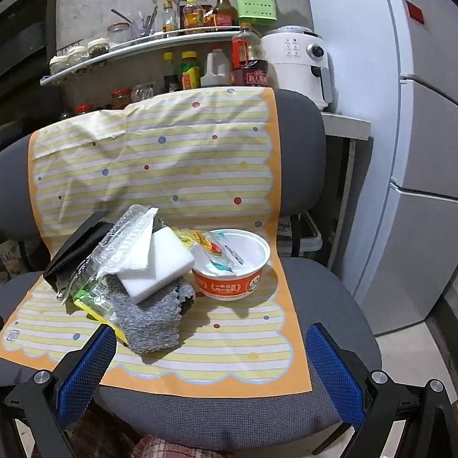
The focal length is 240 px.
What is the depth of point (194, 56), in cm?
60.1
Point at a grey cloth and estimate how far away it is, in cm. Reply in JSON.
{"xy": [150, 324], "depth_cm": 29.8}
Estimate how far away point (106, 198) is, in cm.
46.0
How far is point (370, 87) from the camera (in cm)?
38.1
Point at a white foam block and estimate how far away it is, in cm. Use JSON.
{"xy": [170, 259], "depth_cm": 31.7}
